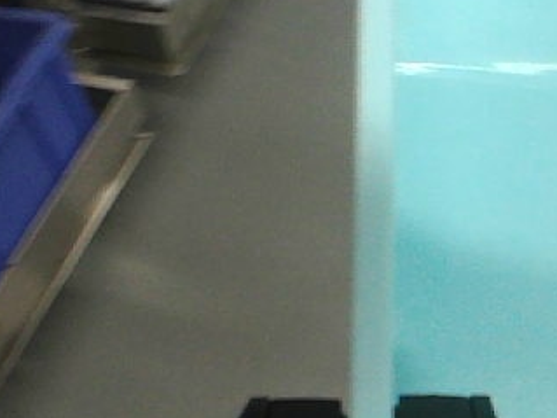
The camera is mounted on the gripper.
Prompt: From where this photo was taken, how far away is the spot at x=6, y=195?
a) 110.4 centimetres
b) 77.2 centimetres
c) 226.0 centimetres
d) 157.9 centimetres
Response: a) 110.4 centimetres

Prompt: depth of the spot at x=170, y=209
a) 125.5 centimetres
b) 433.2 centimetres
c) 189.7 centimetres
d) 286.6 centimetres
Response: a) 125.5 centimetres

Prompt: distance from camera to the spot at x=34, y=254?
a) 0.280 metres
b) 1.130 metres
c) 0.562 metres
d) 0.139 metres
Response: b) 1.130 metres

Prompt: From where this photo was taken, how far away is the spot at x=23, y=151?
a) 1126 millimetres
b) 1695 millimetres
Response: a) 1126 millimetres

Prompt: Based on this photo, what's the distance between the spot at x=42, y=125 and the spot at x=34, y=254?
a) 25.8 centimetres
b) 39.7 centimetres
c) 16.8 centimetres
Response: c) 16.8 centimetres

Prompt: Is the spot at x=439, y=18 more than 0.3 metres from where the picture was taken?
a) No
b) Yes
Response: a) No

